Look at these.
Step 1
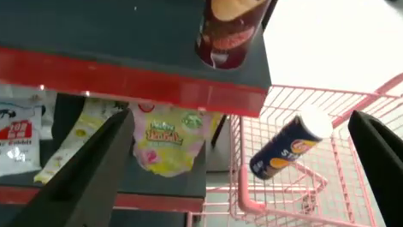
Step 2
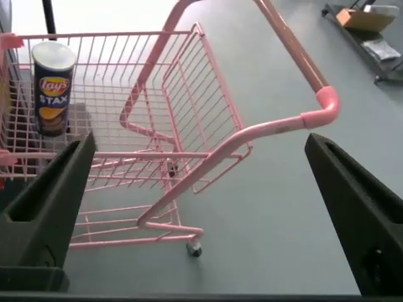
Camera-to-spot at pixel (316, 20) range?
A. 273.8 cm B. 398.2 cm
A. 273.8 cm
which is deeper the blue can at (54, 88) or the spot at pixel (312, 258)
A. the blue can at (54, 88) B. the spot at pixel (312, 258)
B. the spot at pixel (312, 258)
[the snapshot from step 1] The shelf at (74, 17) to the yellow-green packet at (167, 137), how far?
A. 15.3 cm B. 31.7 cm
B. 31.7 cm
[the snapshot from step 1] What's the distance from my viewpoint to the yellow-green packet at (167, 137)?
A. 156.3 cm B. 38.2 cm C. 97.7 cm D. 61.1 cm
D. 61.1 cm
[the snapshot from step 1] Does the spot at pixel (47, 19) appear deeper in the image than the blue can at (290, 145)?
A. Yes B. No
B. No
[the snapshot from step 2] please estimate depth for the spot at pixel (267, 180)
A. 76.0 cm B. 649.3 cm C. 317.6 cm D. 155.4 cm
D. 155.4 cm
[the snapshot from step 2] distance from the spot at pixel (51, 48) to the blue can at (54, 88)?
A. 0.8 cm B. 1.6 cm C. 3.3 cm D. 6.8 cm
D. 6.8 cm
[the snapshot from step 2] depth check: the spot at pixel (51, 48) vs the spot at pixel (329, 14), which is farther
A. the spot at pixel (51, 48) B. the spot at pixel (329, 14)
B. the spot at pixel (329, 14)
